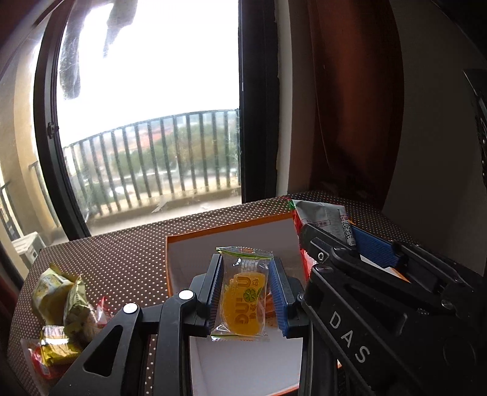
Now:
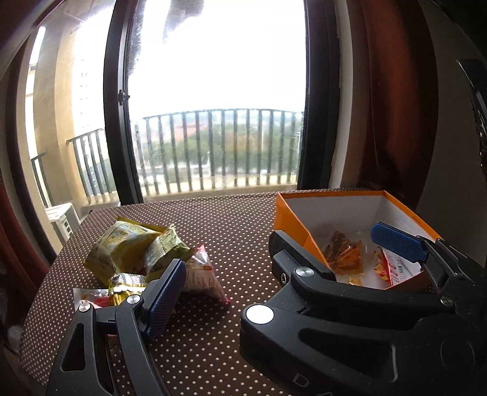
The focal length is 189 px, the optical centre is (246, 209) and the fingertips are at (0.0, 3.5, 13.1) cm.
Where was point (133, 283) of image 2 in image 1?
[55, 335]
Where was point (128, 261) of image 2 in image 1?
[55, 311]
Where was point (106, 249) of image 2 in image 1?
[36, 302]
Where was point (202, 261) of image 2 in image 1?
[96, 318]
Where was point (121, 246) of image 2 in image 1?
[44, 300]
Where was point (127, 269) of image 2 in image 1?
[55, 318]
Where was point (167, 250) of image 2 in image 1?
[70, 307]
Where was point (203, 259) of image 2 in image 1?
[98, 315]
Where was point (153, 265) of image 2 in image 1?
[65, 319]
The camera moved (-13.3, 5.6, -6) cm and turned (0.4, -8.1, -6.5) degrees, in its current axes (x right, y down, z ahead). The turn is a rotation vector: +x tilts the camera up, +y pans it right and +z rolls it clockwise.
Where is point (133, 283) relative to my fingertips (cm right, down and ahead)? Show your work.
In image 1: (55, 335)
Lens distortion: too large to triangulate
Estimated depth ≈ 21.3 cm
Right of the camera ≈ -15.7 cm
Down from the camera ≈ 10.2 cm
Offset = (right, down, depth) - fingertips = (-15.7, 10.2, 21.3) - (0.0, 3.5, 13.1) = (-15.7, 6.7, 8.2) cm
Between the fingers? no
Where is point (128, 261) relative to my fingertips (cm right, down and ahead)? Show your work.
In image 1: (55, 311)
Lens distortion: too large to triangulate
Estimated depth ≈ 25.7 cm
Right of the camera ≈ -19.3 cm
Down from the camera ≈ 8.5 cm
Offset = (right, down, depth) - fingertips = (-19.3, 8.5, 25.7) - (0.0, 3.5, 13.1) = (-19.3, 5.0, 12.6) cm
Between the fingers? no
